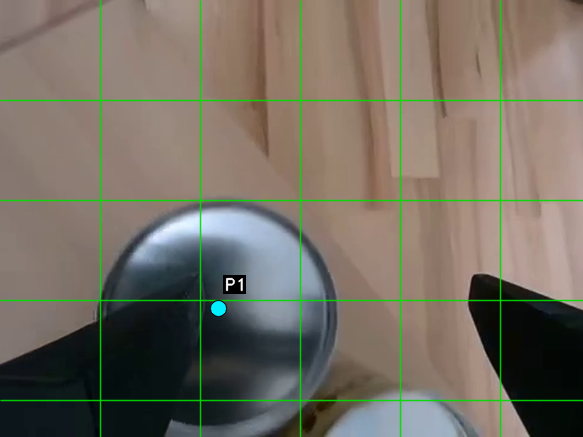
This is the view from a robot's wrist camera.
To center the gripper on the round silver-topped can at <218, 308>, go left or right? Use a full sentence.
The side of the gripper that the round silver-topped can at <218, 308> is on is the left.
